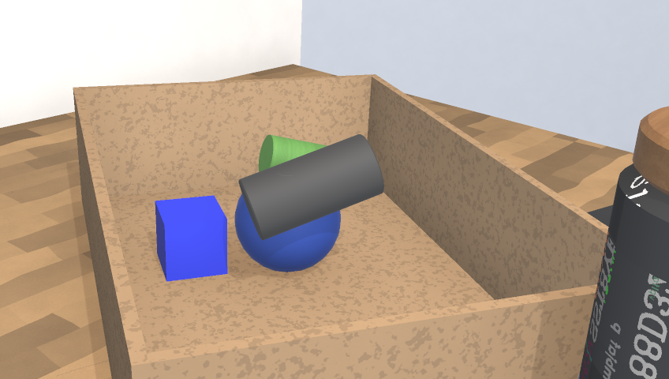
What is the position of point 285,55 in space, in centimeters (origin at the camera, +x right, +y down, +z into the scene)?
(-5.3, -14.6, 86.9)

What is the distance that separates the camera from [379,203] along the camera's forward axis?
527 mm

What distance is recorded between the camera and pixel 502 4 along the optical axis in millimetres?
2947

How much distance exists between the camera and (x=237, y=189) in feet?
1.759

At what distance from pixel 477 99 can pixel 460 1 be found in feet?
1.262

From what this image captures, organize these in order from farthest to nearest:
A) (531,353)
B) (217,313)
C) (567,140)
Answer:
(567,140) > (217,313) > (531,353)

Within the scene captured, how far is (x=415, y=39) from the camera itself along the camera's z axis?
117.39 inches

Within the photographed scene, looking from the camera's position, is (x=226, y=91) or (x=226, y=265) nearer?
(x=226, y=265)

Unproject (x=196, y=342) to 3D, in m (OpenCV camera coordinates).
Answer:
(-0.063, 0.070, 0.367)

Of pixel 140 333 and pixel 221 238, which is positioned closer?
pixel 140 333

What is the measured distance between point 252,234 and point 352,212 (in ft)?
0.384

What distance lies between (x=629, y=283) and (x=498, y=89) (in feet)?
9.580

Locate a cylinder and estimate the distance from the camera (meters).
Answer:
(312, 185), 0.374 meters

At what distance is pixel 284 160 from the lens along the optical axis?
0.439 meters

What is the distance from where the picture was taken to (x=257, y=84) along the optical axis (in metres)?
0.521

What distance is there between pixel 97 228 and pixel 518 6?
2.808 m

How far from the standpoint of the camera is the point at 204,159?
0.528m

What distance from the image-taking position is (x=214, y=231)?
1.365 ft
